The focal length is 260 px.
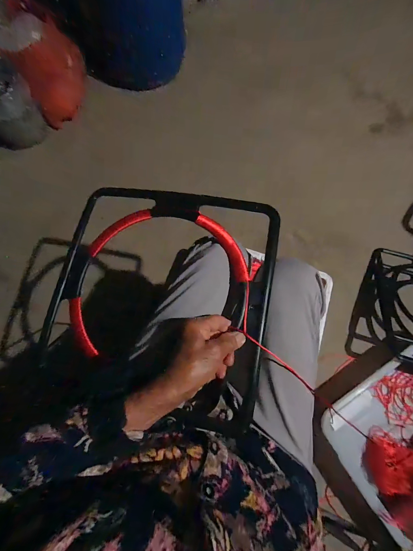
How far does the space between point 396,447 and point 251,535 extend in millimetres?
664

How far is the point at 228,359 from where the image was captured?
0.342 m

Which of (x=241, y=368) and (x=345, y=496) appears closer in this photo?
(x=241, y=368)

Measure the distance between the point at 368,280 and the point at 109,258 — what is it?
0.791 metres

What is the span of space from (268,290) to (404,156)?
1003mm

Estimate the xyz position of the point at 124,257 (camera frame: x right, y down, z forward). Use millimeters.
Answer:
(-250, -55, 784)

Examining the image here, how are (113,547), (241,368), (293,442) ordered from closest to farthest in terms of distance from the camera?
(113,547), (293,442), (241,368)

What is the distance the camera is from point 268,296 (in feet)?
1.176

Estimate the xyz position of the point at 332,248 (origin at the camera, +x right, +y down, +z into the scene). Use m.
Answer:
(0.458, -0.099, 0.933)

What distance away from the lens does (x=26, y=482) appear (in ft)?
0.770

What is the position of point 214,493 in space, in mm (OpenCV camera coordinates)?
(8, 213, 251)

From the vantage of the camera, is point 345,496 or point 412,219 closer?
point 345,496

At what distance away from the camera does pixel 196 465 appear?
0.265m

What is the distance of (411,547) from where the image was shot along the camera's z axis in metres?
0.543

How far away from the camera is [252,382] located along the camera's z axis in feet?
1.141

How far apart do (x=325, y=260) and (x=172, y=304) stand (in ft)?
2.334

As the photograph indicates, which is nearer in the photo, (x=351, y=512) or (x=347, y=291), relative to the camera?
(x=351, y=512)

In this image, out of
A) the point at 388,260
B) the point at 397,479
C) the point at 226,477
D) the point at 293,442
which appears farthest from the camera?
the point at 388,260

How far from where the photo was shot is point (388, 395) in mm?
707

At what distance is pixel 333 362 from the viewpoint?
0.743m

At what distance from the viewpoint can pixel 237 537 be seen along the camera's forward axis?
21.3 centimetres

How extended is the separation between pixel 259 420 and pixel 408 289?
77.9 centimetres

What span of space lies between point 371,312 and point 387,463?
0.383m
